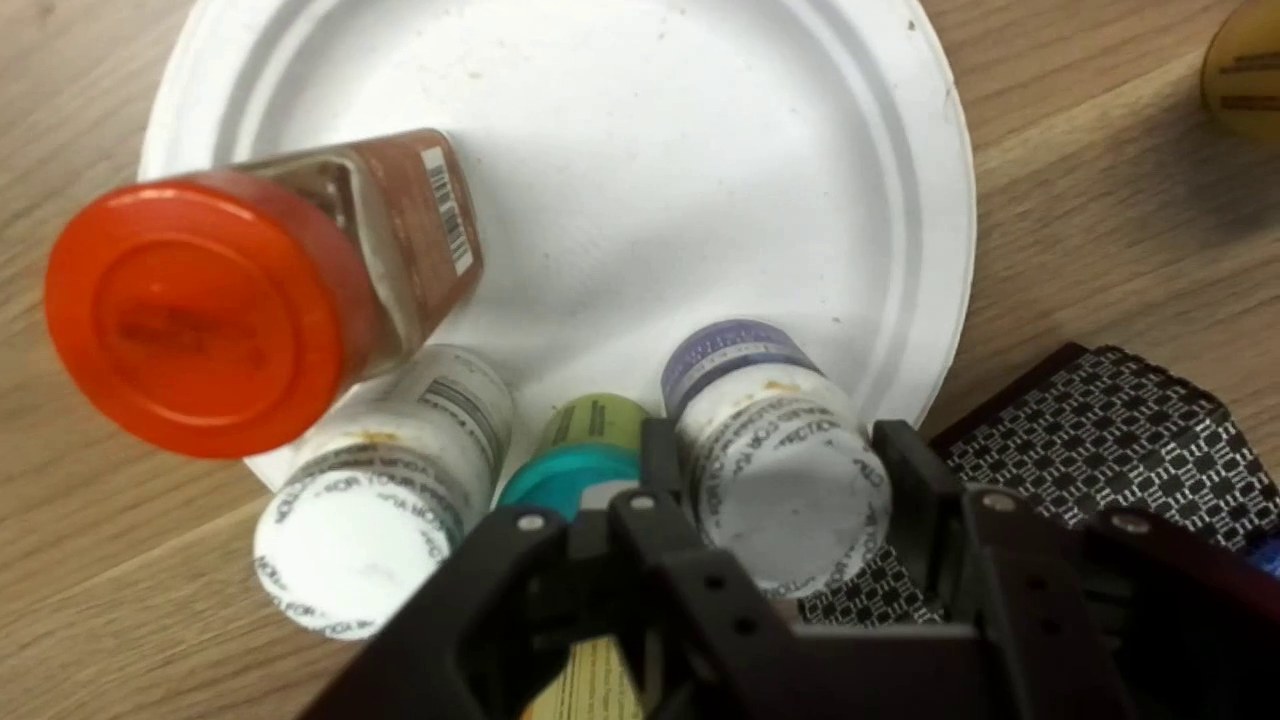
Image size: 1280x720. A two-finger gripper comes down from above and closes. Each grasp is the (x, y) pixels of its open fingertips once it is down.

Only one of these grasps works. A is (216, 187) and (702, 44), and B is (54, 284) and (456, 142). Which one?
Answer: B

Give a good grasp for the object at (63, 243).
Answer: [[49, 188], [519, 324]]

